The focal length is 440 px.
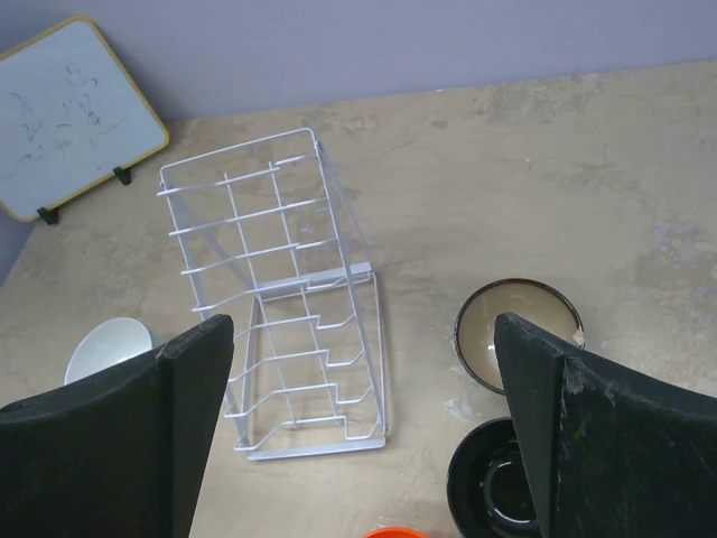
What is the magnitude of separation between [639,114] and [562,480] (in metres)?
0.584

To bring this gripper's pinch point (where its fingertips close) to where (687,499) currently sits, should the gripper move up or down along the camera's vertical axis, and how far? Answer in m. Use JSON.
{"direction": "down", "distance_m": 0.017}

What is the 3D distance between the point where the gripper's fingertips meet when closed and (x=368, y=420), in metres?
0.339

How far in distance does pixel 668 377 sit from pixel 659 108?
13.32 inches

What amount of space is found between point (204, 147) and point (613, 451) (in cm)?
77.0

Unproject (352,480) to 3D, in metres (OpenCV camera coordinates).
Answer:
(-0.014, 0.205, 0.438)

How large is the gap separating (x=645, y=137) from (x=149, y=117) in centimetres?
72.6

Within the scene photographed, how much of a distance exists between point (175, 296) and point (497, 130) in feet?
1.620

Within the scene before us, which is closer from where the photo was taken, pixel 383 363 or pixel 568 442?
pixel 568 442

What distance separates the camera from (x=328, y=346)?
510 millimetres

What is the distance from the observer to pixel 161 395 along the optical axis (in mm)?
97

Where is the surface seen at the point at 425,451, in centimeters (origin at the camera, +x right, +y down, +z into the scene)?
(5.8, 17.3, 43.1)

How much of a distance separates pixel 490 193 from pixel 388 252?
146 millimetres

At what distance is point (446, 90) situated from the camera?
0.646m

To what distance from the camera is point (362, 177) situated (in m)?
0.612

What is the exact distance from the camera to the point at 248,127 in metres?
0.730

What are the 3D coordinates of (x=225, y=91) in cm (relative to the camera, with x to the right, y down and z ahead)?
(-23.3, -30.5, 72.7)

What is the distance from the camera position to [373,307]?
0.517 meters

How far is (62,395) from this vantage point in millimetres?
81

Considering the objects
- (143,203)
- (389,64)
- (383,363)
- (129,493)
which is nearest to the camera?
(129,493)

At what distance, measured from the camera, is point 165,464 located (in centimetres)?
9.8

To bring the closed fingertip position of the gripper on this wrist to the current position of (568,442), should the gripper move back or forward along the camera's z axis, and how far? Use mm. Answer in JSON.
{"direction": "back", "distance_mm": 55}

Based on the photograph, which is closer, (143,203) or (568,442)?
(568,442)

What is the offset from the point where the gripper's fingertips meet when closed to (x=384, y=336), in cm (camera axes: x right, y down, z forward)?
(2.2, 5.4, 34.7)

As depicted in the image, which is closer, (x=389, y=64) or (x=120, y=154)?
(x=389, y=64)

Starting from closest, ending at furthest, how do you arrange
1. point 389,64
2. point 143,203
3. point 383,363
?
point 383,363 < point 389,64 < point 143,203

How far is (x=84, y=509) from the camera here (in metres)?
0.072
